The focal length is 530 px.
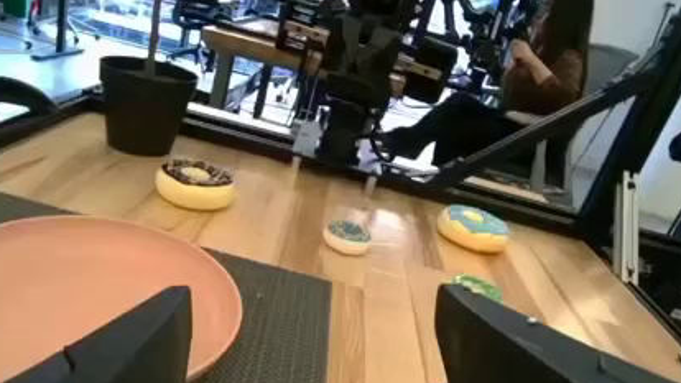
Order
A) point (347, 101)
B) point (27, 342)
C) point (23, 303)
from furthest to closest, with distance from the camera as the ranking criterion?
point (347, 101)
point (23, 303)
point (27, 342)

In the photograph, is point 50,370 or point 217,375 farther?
point 217,375

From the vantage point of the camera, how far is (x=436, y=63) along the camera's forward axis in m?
0.58

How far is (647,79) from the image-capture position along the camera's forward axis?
28.72 inches

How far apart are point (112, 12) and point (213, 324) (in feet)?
13.81

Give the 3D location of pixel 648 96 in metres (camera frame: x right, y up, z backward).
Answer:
(0.390, 0.121, -0.742)

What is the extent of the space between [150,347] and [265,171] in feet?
2.06

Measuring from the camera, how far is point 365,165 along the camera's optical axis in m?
0.76

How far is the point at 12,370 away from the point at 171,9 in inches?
153.62

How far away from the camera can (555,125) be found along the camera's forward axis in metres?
0.74

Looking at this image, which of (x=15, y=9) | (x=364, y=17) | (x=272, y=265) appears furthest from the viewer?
(x=15, y=9)

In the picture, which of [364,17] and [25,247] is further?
[364,17]

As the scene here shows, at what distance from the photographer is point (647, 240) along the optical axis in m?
0.80

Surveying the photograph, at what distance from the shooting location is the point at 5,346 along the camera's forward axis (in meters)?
0.28

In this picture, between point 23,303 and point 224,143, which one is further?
point 224,143

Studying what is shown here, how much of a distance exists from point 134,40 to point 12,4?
1.14 metres

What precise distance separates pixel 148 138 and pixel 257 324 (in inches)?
13.20

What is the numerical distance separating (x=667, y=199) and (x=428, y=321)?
3609 mm

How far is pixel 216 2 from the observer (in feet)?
11.40

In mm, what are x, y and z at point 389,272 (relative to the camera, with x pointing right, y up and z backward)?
(45, -78, -524)

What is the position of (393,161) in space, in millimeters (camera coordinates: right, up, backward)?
(76, 43, -814)

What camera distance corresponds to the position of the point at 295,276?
18.25 inches

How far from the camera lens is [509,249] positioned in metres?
0.68
